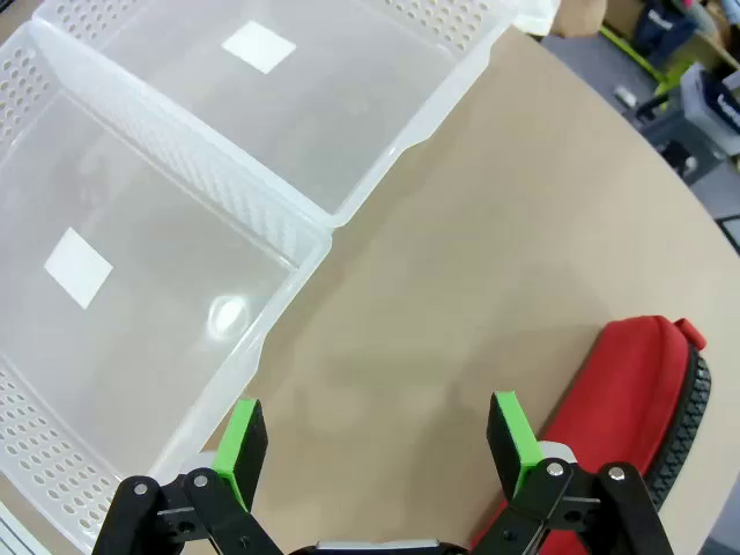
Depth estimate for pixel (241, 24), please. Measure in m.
about 0.279 metres
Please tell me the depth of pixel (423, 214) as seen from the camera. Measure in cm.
about 27.9 centimetres
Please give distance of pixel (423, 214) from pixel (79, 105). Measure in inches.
about 11.0 inches
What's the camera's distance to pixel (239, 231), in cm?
about 25.6 centimetres
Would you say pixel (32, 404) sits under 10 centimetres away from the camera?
no
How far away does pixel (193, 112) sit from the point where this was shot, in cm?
about 26.3 centimetres
